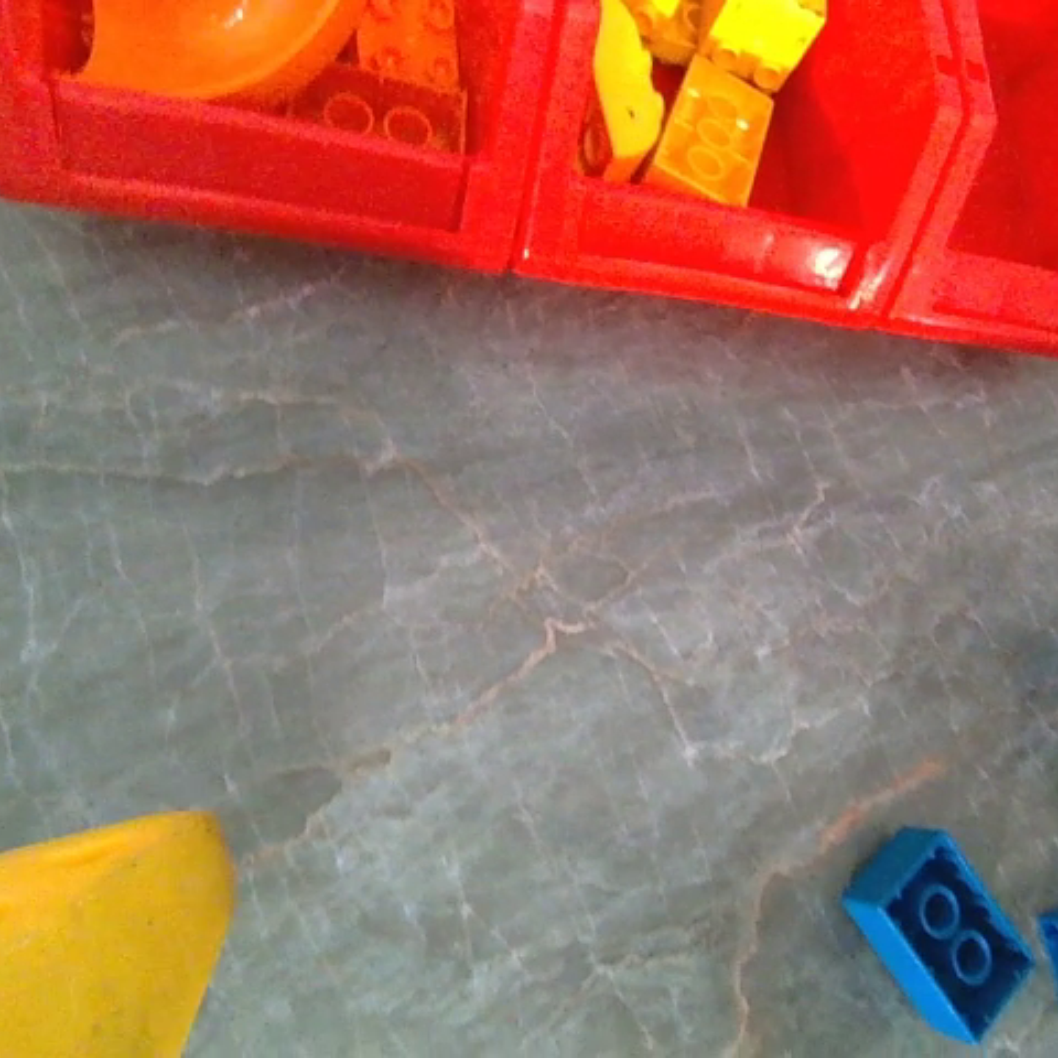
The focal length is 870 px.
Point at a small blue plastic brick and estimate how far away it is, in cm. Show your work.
Location: (953, 953)
Edge pixels: (891, 970), (990, 900)
Apparent size = √((990 − 891)² + (970 − 900)²) = 121 px
Physical size ≈ 3.5 cm
Depth = focal length × physical size ÷ apparent size = 870 × 3.5 ÷ 121 = 25.2 cm
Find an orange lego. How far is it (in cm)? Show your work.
Location: (406, 42)
Edge pixels: (358, 46), (457, 46)
Apparent size = 457 − 358 = 99 px
Physical size ≈ 2.9 cm
Depth = focal length × physical size ÷ apparent size = 870 × 2.9 ÷ 99 = 25.5 cm
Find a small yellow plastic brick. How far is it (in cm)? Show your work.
Location: (715, 137)
Edge pixels: (668, 117), (758, 153)
Apparent size = √((758 − 668)² + (153 − 117)²) = 97 px
Physical size ≈ 3.3 cm
Depth = focal length × physical size ÷ apparent size = 870 × 3.3 ÷ 97 = 29.6 cm
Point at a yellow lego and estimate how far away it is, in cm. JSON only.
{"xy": [627, 122], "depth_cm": 25.7}
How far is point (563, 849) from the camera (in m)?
0.23
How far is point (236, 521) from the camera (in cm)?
22.1
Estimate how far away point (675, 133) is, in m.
0.27
